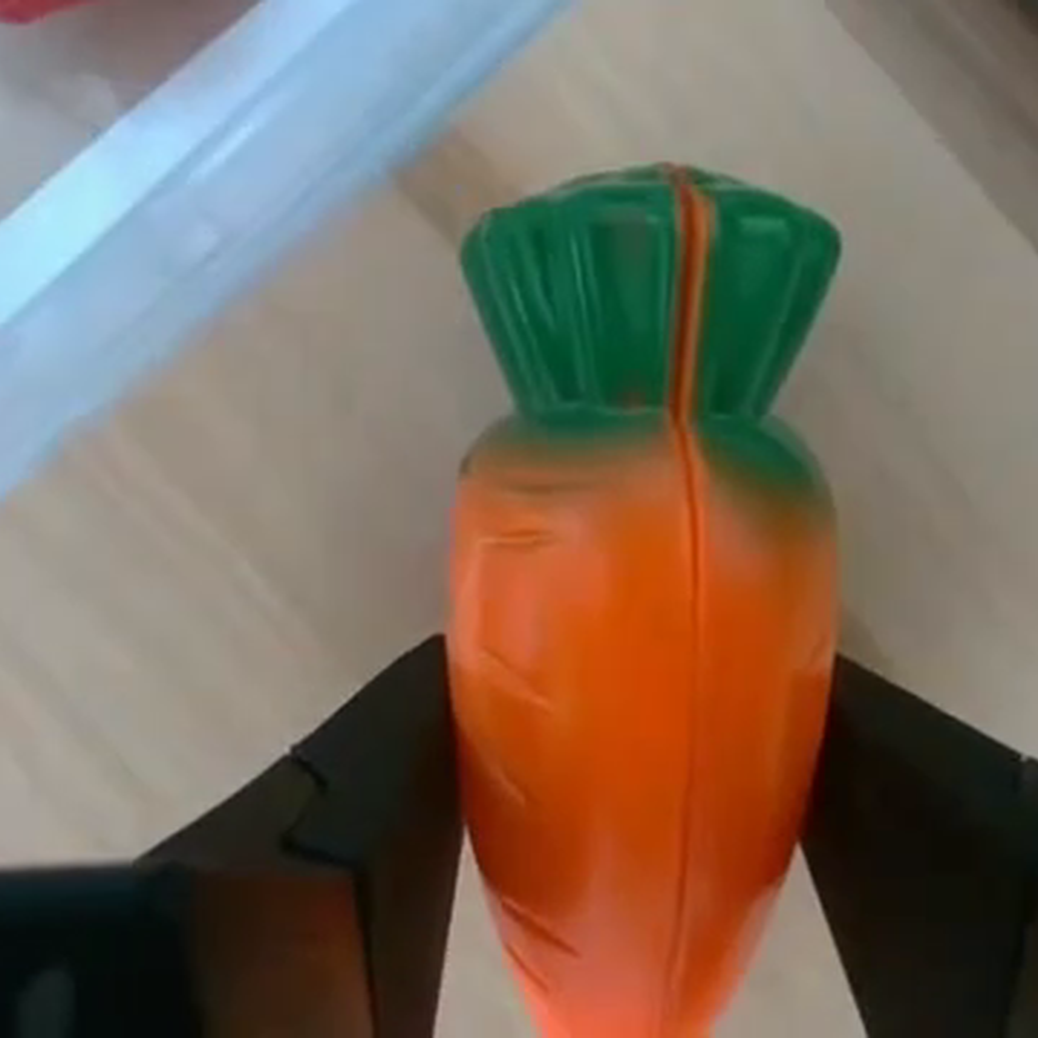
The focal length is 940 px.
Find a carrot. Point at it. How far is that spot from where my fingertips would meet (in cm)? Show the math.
Where the fingertips would meet: pixel (642, 691), depth: about 11.0 cm
Carrot: pixel (641, 606), depth: about 8.2 cm
Forward = object depth - fingertip depth = 8.2 - 11.0 = -2.8 cm
Right of the fingertips: about -0.3 cm
Down from the fingertips: about -1.2 cm
Total distance = sqrt(forward^2 + right^2 + down^2) = sqrt((-2.8)^2 + (-0.3)^2 + (-1.2)^2) = 3.1 cm
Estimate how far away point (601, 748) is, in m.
0.084
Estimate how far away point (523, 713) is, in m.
0.085
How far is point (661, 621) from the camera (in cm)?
8.1
